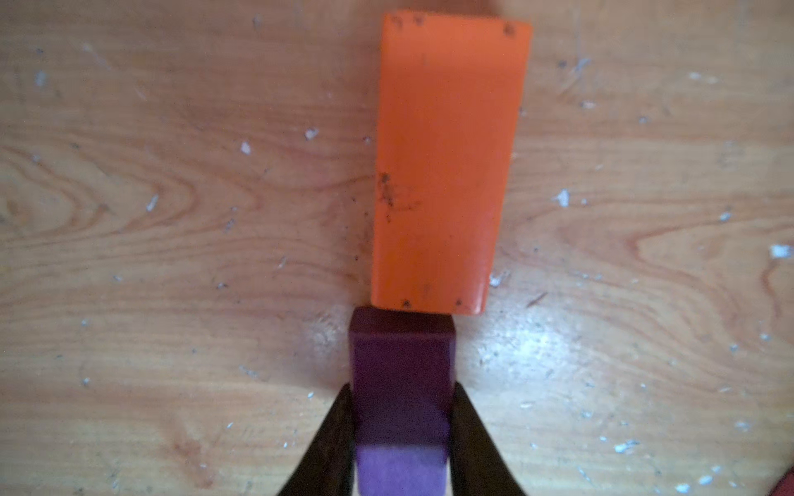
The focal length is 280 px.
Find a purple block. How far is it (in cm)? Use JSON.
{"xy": [401, 343], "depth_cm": 7.5}
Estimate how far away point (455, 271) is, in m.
0.07
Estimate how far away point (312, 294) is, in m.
0.09
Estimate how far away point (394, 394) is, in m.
0.08
